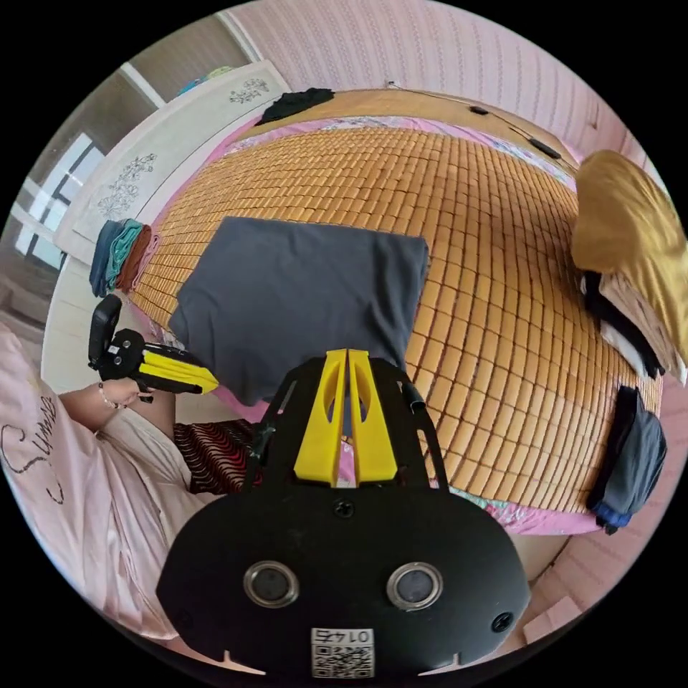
Please report the distance between the lens and pixel (325, 225). (Unit: millimeters) -> 299 mm
Please estimate how far pixel (319, 328) lies from pixel (444, 321). (Unit: millimeters) -> 160 mm
Which lies at the greater depth: pixel (374, 188) or pixel (233, 221)? -> pixel (233, 221)
What's the depth to pixel (249, 230)? (Unit: millimeters) -> 343 mm
Depth of pixel (444, 321) from the viewer? (Unit: millimeters) -> 231 mm
distance camera pixel (252, 304)
(Unit: millimeters) -> 291 mm
